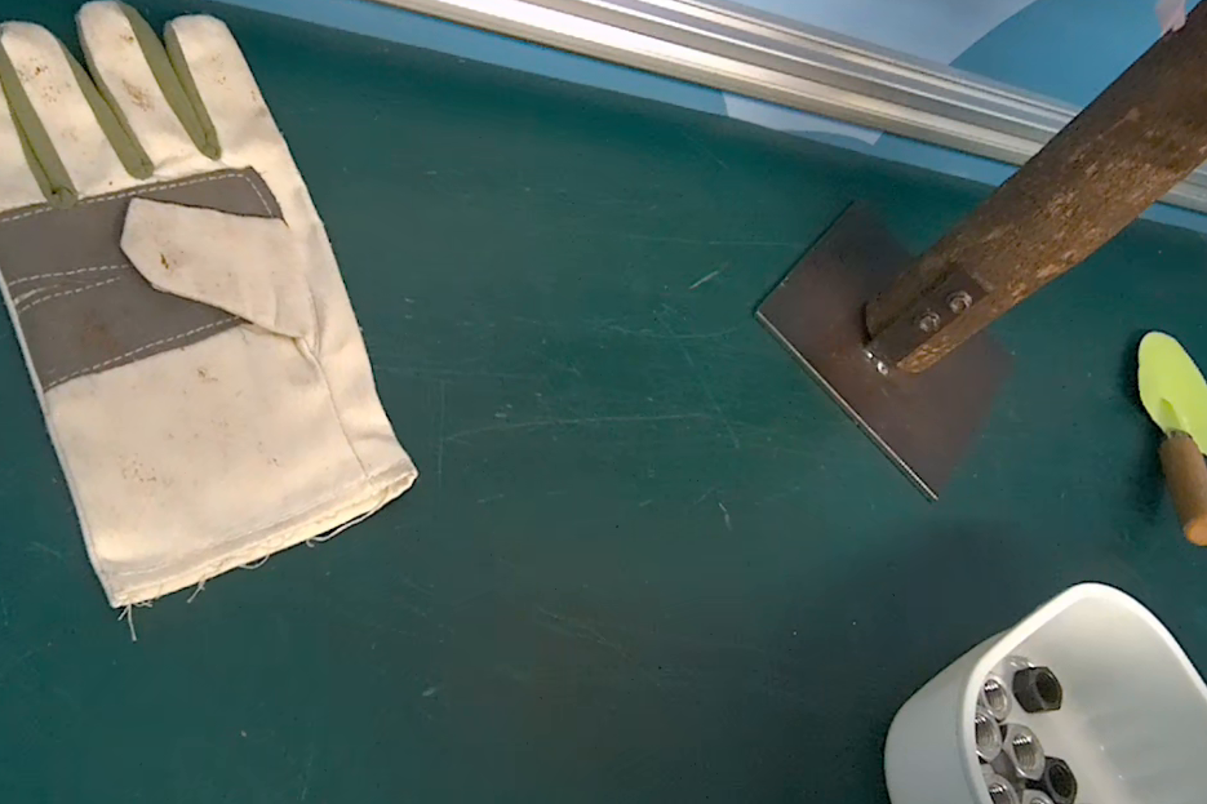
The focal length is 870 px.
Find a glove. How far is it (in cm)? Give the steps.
Pixel: (136, 198)
Endpoints: (80, 59), (268, 554)
Size in pixels = sqrt((268 - 80)**2 + (554 - 59)**2) = 529 px
Real size ~ 22.4 cm
Distance = focal length * real size / size in pixels = 870 * 22.4 / 529 = 36.8 cm
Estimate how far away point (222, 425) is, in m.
0.345
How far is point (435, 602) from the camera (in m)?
0.349
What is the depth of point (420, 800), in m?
0.317
